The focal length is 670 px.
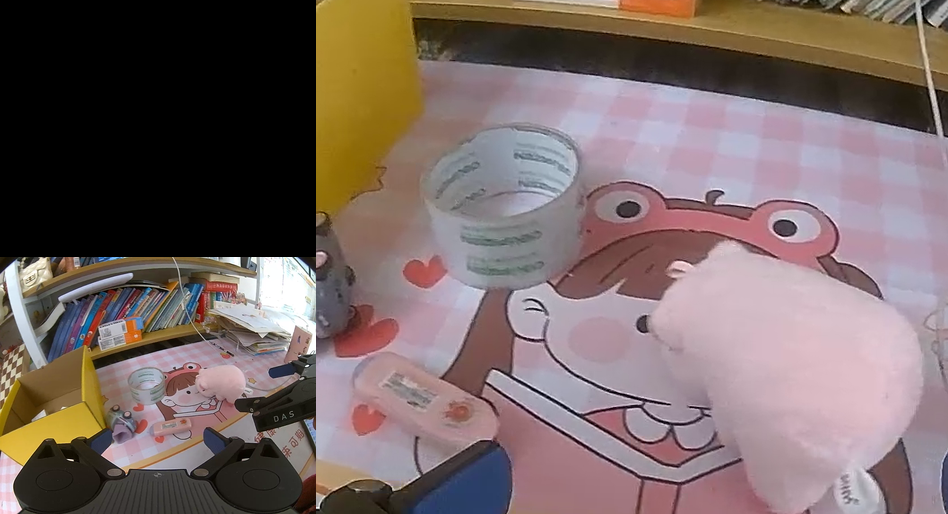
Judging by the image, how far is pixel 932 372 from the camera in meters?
0.28

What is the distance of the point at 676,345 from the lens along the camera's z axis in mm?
250

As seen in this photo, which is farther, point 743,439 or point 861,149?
point 861,149

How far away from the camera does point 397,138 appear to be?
1.383 feet

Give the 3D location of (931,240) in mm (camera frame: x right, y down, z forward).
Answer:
(169, -11, 353)

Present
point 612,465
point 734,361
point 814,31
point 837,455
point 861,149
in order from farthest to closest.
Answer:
point 814,31 > point 861,149 > point 612,465 > point 734,361 > point 837,455

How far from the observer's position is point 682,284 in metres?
0.26

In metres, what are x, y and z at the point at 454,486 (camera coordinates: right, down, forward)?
(-0.030, 0.037, 0.103)

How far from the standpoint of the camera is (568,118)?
437mm

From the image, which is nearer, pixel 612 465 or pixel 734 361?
pixel 734 361

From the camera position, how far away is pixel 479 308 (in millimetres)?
316

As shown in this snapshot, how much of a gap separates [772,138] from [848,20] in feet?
0.46

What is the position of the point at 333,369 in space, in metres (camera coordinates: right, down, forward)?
(-0.141, 0.050, 0.288)

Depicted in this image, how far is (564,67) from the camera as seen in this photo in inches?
21.21

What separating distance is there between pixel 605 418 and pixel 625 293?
0.07 meters

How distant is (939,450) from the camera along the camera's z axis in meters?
0.25

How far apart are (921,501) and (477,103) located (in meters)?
0.37

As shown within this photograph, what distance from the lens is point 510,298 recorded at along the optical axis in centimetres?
32.0

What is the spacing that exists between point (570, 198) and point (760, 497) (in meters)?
0.16

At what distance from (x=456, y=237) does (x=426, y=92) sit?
0.678 ft

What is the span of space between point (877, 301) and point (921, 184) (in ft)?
0.65

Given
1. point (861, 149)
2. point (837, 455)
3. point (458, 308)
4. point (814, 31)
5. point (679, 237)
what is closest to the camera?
point (837, 455)

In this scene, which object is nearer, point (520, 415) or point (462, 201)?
point (520, 415)
